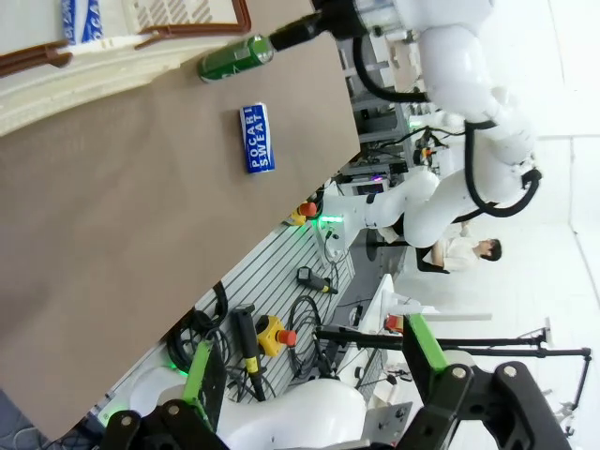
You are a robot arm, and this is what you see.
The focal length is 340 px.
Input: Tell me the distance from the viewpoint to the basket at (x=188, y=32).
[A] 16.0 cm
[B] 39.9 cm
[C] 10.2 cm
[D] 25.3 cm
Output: D
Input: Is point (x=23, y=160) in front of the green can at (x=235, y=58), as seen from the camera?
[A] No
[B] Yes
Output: B
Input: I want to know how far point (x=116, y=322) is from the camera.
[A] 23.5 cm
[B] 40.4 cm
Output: B
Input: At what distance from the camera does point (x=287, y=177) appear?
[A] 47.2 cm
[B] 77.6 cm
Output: B
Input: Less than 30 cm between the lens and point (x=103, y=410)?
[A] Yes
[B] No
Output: B
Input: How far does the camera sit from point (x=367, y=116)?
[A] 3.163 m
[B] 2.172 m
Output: A
